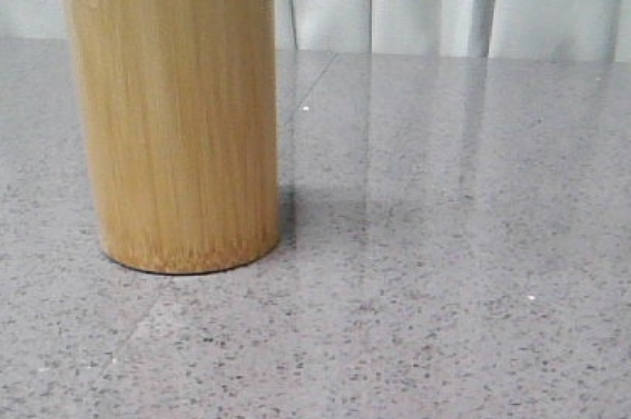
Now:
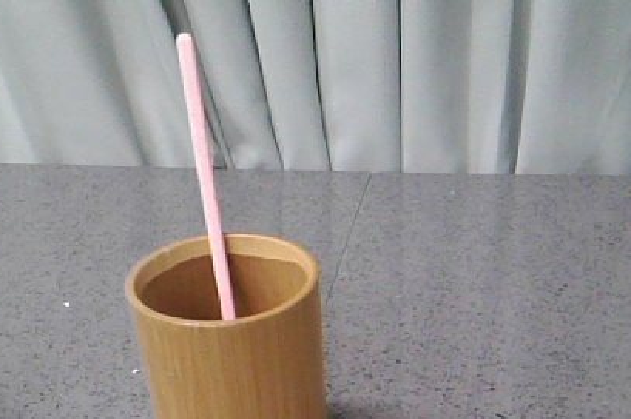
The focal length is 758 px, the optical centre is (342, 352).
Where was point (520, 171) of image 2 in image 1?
[493, 55]
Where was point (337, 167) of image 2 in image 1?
[303, 44]
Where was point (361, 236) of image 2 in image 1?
[326, 87]
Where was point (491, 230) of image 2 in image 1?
[462, 88]
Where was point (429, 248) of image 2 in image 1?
[397, 96]
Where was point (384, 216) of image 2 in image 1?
[351, 77]
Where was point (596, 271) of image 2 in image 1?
[570, 114]
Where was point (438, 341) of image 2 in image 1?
[404, 151]
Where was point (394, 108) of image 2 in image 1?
out of view
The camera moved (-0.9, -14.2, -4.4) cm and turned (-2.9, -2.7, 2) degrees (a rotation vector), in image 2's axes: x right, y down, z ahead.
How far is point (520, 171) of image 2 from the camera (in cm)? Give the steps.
In image 1: (493, 55)
Lens distortion: small
Corrected for the turn = (493, 55) rotated by (2.9, 2.7, -2) degrees = (523, 0)
Parallax in y = 0 − 171 = -171 px
Pixels from centre = 0 − 352 = -352 px
Depth = (focal length × move down − pixels from centre × move ahead) ÷ parallax = (758 × (-14.2) − (-352) × (-4.4)) ÷ (-171) = (-10763.6 − 1548.8) ÷ (-171) = -12312.4 ÷ (-171) = 72.0 cm
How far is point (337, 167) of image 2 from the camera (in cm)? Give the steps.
In image 1: (303, 44)
Lens distortion: small
Corrected for the turn = (303, 44) rotated by (2.9, 2.7, -2) degrees = (327, 0)
Parallax in y = 0 − 167 = -167 px
Pixels from centre = 0 − 352 = -352 px
Depth = (focal length × move down − pixels from centre × move ahead) ÷ parallax = (758 × (-14.2) − (-352) × (-4.4)) ÷ (-167) = (-10763.6 − 1548.8) ÷ (-167) = -12312.4 ÷ (-167) = 73.7 cm
